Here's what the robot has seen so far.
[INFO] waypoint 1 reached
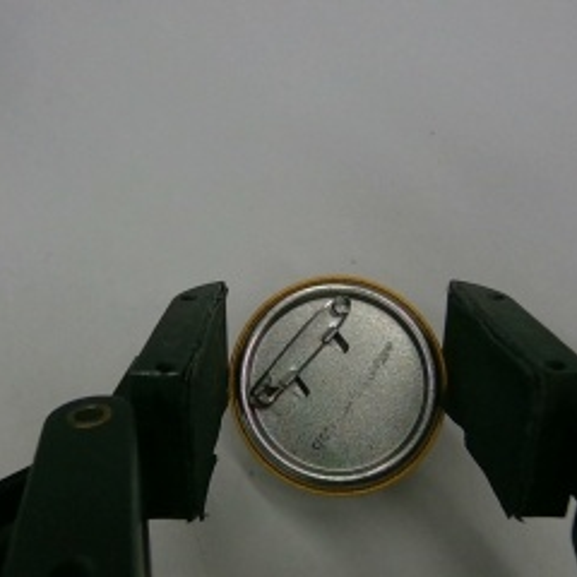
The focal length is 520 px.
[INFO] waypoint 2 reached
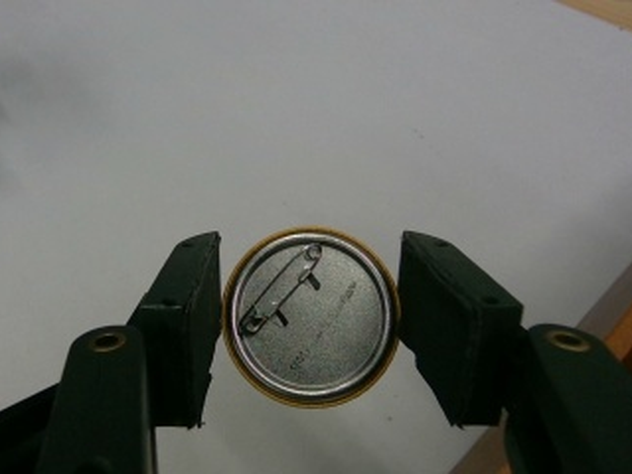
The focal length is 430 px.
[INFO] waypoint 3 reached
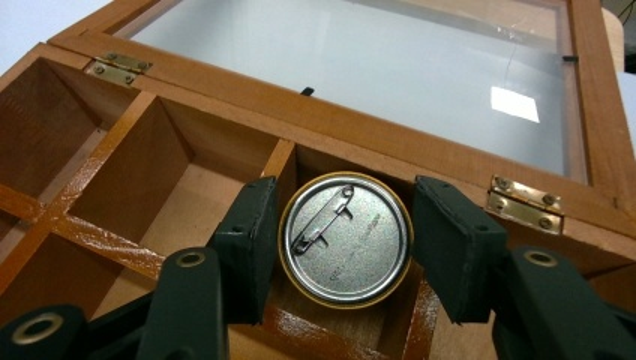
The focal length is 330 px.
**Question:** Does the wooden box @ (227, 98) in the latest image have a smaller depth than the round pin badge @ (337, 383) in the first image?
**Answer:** no

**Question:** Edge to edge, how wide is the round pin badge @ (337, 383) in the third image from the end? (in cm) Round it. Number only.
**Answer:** 4

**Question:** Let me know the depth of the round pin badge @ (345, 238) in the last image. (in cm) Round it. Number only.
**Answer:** 9

